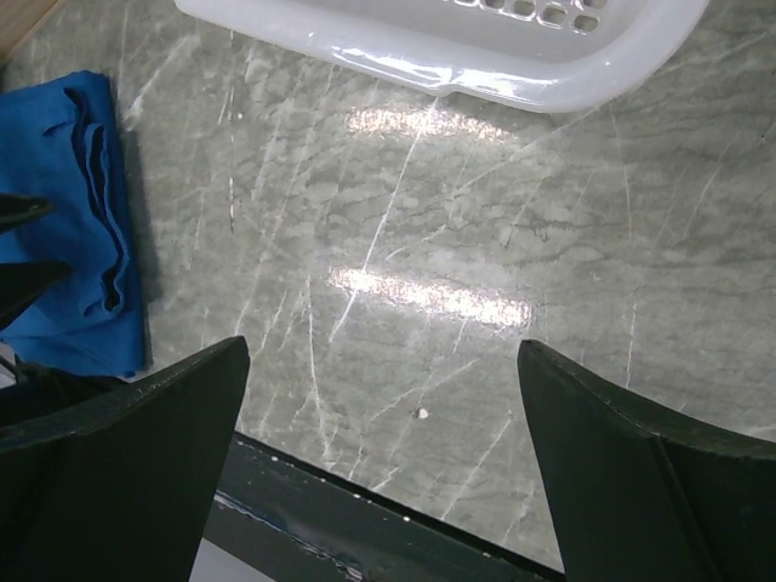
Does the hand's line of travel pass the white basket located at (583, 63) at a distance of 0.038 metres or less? no
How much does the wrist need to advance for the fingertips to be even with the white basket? The white basket: 0.056 metres.
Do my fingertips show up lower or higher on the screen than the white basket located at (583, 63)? The fingertips are lower in the photo.
